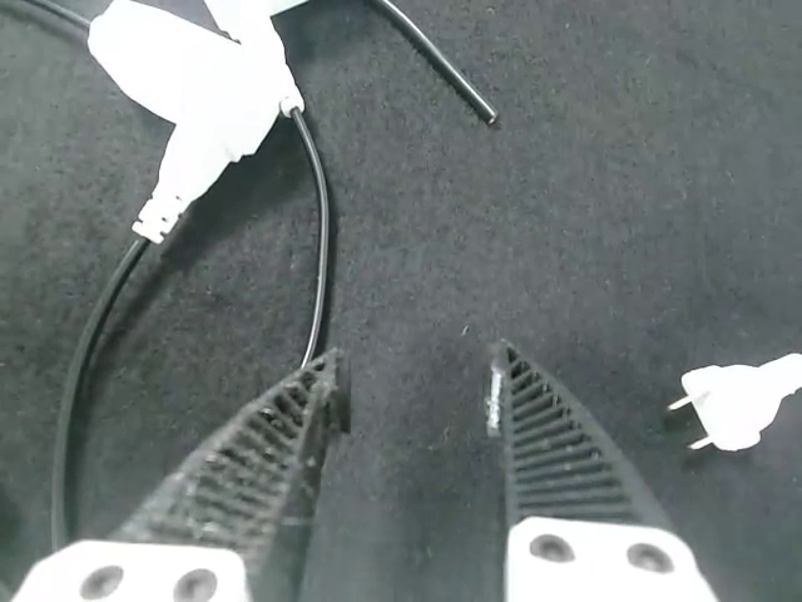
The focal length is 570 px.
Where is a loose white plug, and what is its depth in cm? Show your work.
Pixel: (736, 400)
Edge pixels: (732, 365), (744, 448)
Size in pixels = √((744 − 732)² + (448 − 365)²) = 84 px
Actual size ≈ 2.3 cm
Distance from the camera = focal length × actual size ÷ size in pixels = 570 × 2.3 ÷ 84 = 15.6 cm
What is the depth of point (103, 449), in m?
0.15
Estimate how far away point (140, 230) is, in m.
0.15
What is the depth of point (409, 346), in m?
0.17
